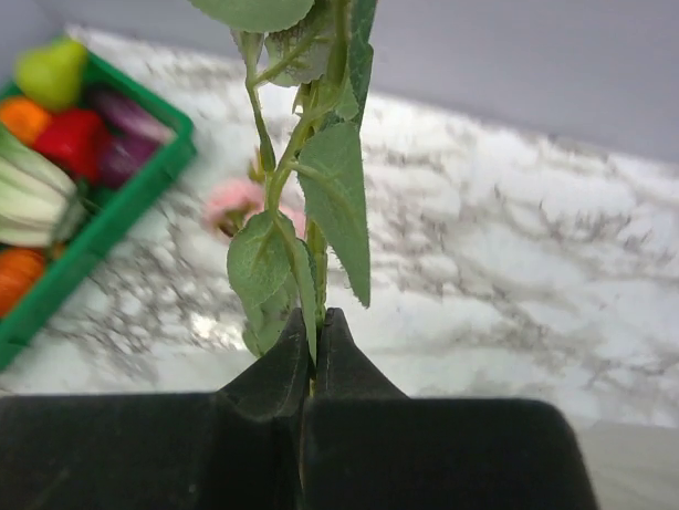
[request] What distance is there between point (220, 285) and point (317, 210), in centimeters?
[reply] 40.5cm
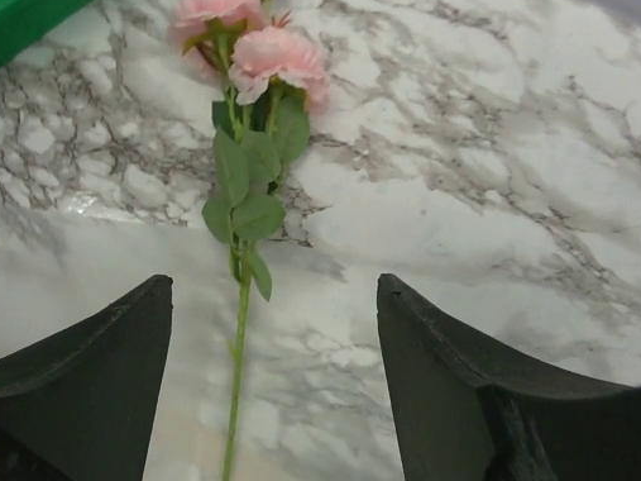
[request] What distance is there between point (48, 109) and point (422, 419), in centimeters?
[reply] 38.1cm
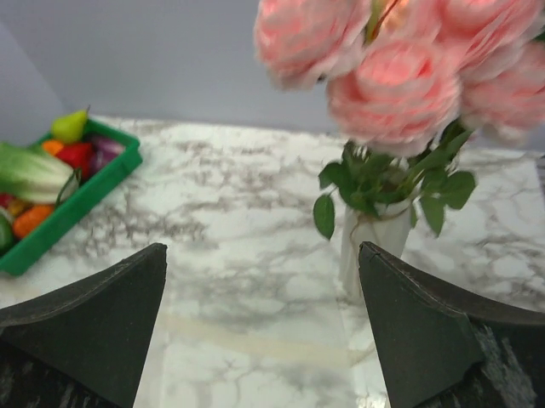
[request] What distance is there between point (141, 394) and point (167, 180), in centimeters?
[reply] 42.0cm
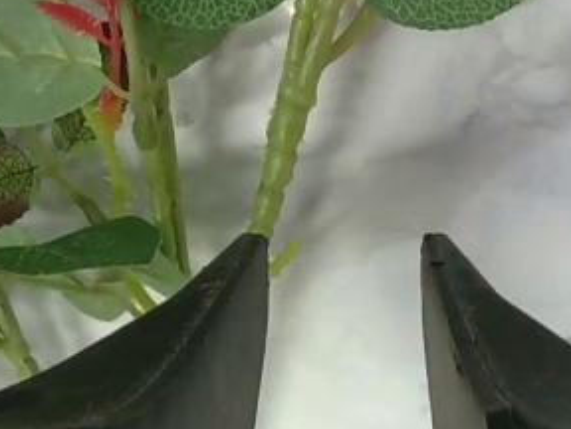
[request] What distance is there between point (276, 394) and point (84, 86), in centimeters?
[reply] 10.0cm
